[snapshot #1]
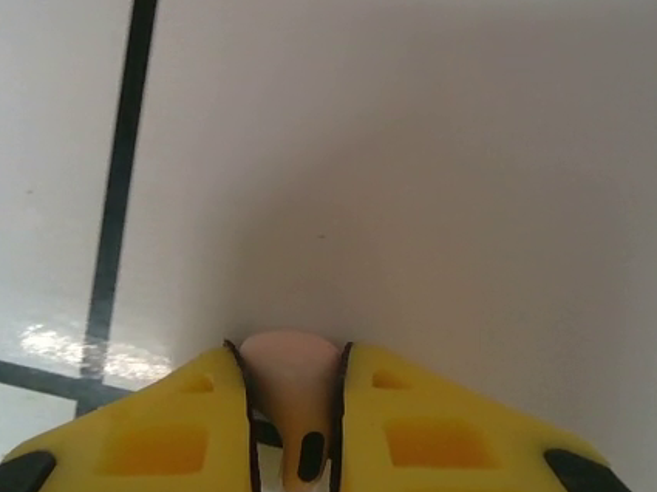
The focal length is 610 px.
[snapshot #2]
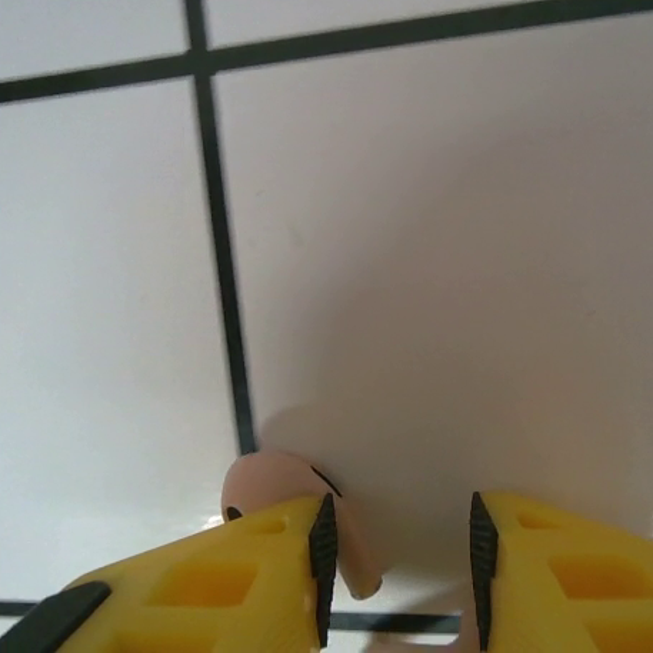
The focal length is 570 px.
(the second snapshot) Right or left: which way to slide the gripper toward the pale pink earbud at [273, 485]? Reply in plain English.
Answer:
It's left for the pale pink earbud at [273, 485].
